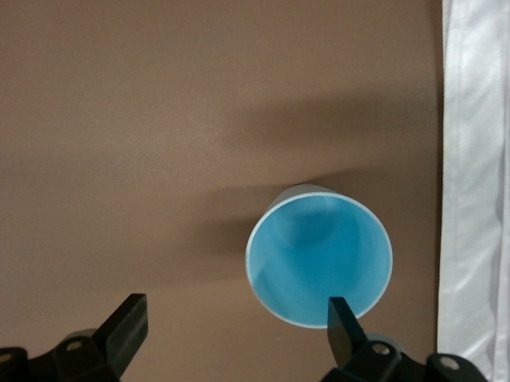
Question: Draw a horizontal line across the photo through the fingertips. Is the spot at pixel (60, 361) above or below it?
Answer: Below

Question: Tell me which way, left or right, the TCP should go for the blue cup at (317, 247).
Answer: Right

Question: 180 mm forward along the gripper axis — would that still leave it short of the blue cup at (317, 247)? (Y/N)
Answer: N

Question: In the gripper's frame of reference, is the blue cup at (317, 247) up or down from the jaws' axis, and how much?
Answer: 14 mm up

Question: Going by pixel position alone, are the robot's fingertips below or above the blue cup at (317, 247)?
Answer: Below

